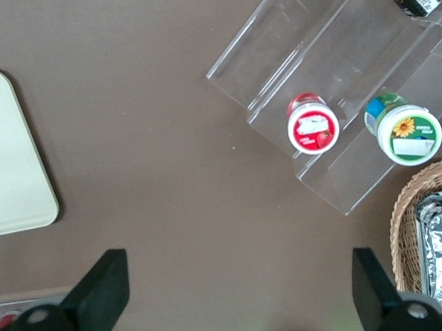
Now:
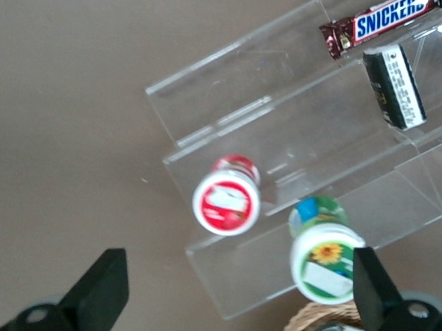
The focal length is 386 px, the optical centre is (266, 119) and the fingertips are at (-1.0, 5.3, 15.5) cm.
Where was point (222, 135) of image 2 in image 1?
[282, 83]
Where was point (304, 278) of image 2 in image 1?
[395, 152]
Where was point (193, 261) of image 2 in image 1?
[305, 183]
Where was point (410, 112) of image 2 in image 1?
out of view
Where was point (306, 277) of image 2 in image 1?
[396, 150]
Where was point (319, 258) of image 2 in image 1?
[400, 133]
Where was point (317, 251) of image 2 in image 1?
[396, 129]
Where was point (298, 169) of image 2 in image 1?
[352, 86]
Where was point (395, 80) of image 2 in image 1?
out of view
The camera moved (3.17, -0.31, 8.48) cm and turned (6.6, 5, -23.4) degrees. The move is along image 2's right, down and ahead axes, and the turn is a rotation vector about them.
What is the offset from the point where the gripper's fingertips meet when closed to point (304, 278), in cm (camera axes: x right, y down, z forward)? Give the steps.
Same point in image 1: (395, 152)
Lens distortion: small
With the camera's turn undone = (395, 152) rotated by (-6.6, -5, 23.4) degrees = (330, 237)
Shift in y = 237 − 278 = -41 px
Pixels from centre = 237 − 119 = 118 px
Depth = (focal length × move down − pixels from centre × move ahead) / shift = (386 × (-0.31) − 118 × 8.48) / (-41) = (-119.66 − 1000.64) / (-41) = -1120.3 / (-41) = 27.3 cm
Right of the camera ≈ 2.8 cm
Down from the camera ≈ 11.4 cm
Offset = (right, down, depth) − fingertips = (2.8, 11.4, 27.3) − (-1.0, 5.3, 15.5) = (3.8, 6.1, 11.8) cm
Is that point where the fingertips would close? no
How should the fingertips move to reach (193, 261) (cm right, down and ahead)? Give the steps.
Same point in image 1: (305, 183)
Lens distortion: small
With the camera's turn undone = (305, 183) rotated by (-6.6, -5, 23.4) degrees = (234, 232)
Shift in x = 234 − 193 = 41 px
Pixels from centre = 234 − 266 = -32 px
Depth = (focal length × move right − pixels from centre × move ahead) / shift = (386 × 3.17 − (-32) × 8.48) / 41 = (1223.62 − (-271.36)) / 41 = 1494.98 / 41 = 36.5 cm
Right of the camera ≈ -6.9 cm
Down from the camera ≈ 13.6 cm
Offset = (right, down, depth) − fingertips = (-6.9, 13.6, 36.5) − (-1.0, 5.3, 15.5) = (-5.9, 8.3, 21.0) cm
Is that point where the fingertips would close? no
